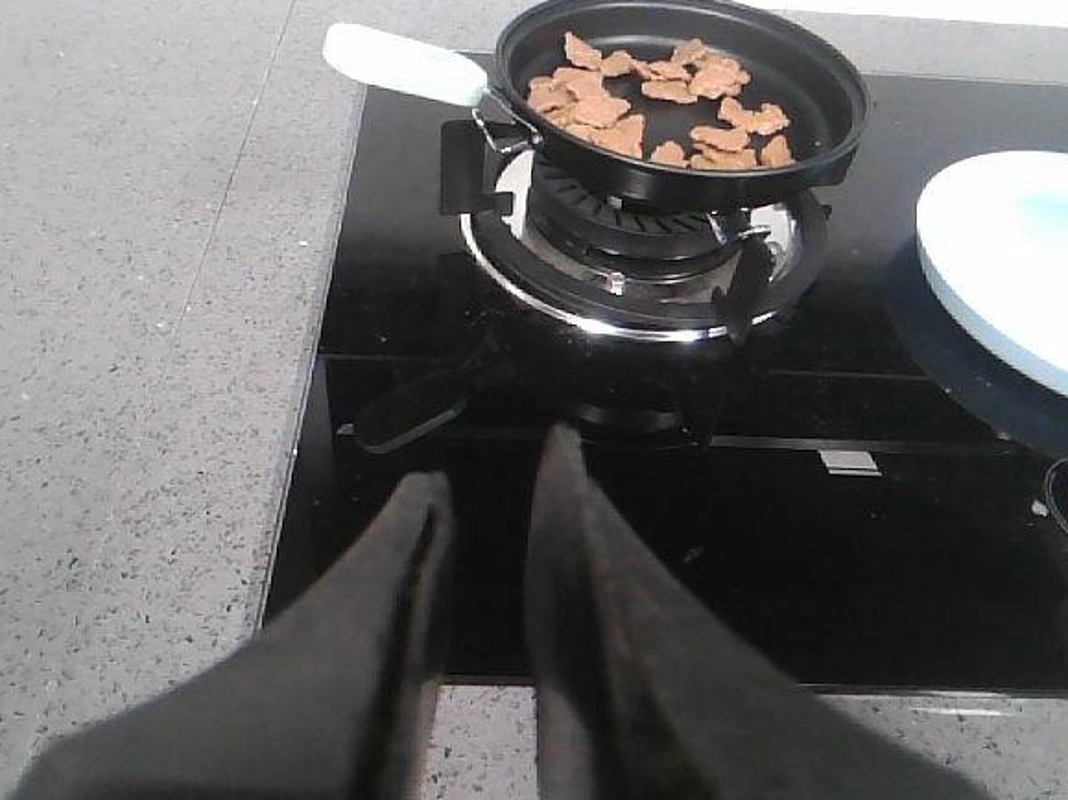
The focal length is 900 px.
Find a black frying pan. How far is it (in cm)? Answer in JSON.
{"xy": [799, 72], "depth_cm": 43.3}
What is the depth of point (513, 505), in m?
0.332
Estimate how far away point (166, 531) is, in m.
0.318
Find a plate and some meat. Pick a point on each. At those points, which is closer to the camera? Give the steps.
Plate: at (1009, 216), depth ~ 47.8 cm
Meat: at (762, 122), depth ~ 41.7 cm
Depths: 41.7 < 47.8
Answer: meat
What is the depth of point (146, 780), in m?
0.054
